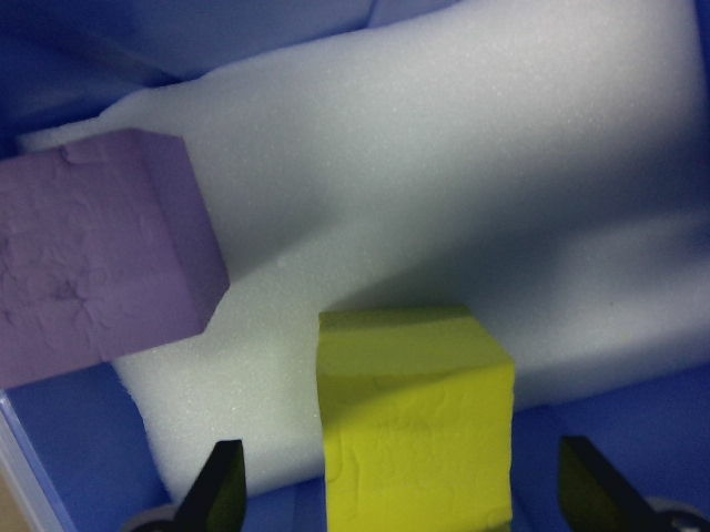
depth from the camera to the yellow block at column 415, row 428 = 0.148 m
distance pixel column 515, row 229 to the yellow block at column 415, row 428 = 0.094 m
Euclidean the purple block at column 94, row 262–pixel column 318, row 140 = 0.091 m
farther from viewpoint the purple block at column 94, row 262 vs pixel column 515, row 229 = pixel column 515, row 229
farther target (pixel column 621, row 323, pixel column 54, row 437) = pixel column 621, row 323
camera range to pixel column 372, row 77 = 0.187 m
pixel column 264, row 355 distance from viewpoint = 0.211 m
